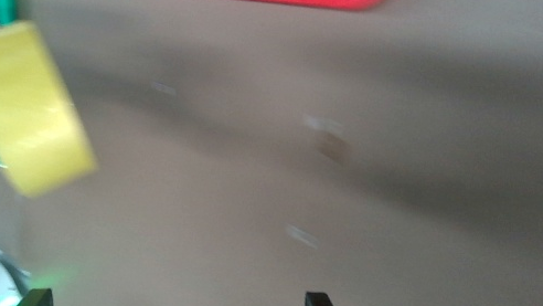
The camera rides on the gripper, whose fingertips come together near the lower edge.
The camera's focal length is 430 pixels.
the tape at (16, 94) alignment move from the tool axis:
Left by 0.126 m / up by 0.079 m.
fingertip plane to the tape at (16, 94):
0.147 m.
